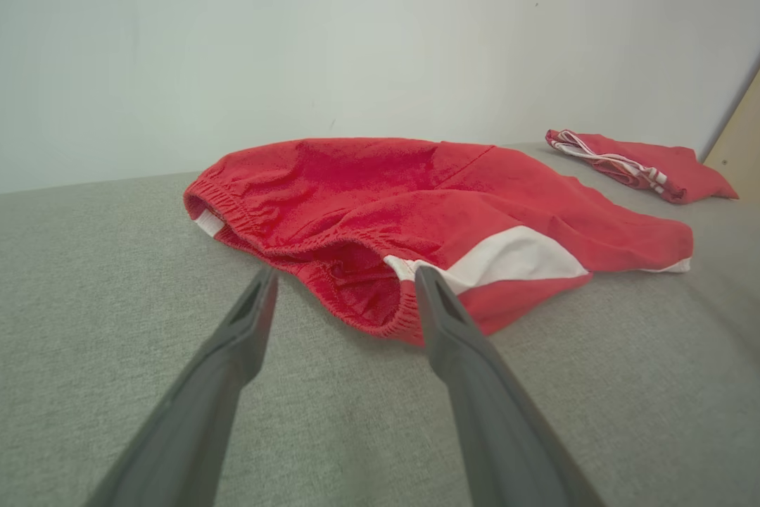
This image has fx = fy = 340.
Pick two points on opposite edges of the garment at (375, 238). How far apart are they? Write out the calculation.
Physical span ≈ 39.0 cm
Edge pixels: (200, 226), (687, 262)
Apparent span = √((687 − 200)² + (262 − 226)²) = 488 px
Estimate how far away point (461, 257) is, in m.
0.200
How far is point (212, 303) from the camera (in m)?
0.211
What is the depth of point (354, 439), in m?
0.161
